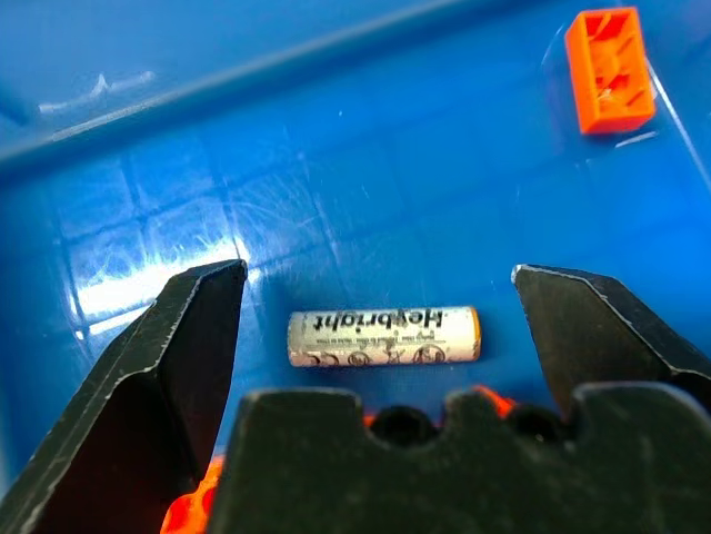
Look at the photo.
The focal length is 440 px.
If I'm looking through this camera, how far away is the spot at pixel (657, 285) in mm? 112 mm or so.
Where along the depth axis is the spot at pixel (208, 116), counting from the camera in mm? Maybe 125 mm.
Based on this photo, what's the distance between the spot at pixel (680, 59) and the silvery battery seen at (383, 337) in mm? Close to 107 mm.
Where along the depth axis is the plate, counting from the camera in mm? I can't spot any plate.
